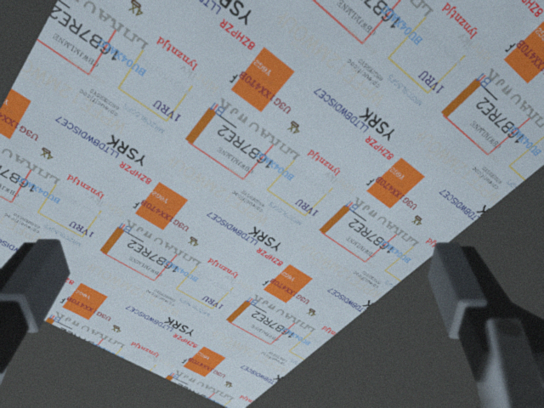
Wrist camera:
1. Gripper tips nearest to point (50, 55) or the sheet of paper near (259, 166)?
The sheet of paper is the nearer one.
2. How far are you from point (364, 320)? Measure from the fingertips.
Around 17.5 centimeters, I'd say.
3. How far laterally do the gripper fingers have to travel to be aligned with point (518, 169)?
I'd say 12.1 centimeters to the right.
